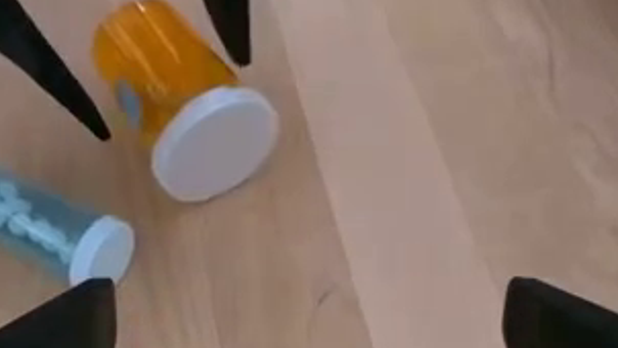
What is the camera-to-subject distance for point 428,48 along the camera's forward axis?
0.940ft

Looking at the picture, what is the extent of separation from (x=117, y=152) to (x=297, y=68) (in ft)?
0.267

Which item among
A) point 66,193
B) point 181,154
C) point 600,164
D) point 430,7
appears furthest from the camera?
point 430,7

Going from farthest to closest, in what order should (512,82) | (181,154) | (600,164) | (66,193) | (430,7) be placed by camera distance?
(430,7), (512,82), (600,164), (66,193), (181,154)

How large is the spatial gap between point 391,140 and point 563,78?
0.261 feet

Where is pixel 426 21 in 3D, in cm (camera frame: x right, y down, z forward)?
(5.0, -6.6, 29.5)

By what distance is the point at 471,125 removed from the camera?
0.868 feet

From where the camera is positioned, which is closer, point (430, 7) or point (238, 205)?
point (238, 205)

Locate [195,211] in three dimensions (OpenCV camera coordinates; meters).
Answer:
(-0.041, 0.014, 0.234)

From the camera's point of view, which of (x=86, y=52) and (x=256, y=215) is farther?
(x=86, y=52)

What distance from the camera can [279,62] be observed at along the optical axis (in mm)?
277

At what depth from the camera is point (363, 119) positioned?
0.861ft

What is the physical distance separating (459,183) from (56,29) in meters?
0.179

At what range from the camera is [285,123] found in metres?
0.260

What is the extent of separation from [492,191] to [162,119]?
0.122 metres

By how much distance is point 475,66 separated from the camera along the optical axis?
28.2 centimetres

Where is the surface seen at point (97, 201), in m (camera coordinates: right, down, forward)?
(-0.077, 0.010, 0.234)

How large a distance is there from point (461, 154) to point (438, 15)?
7.4 centimetres

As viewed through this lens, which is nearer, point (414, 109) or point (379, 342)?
point (379, 342)

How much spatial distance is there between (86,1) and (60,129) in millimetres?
73

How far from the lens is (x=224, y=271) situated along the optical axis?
22.2 cm

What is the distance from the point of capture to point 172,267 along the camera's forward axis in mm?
222

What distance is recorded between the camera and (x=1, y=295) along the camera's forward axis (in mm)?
211
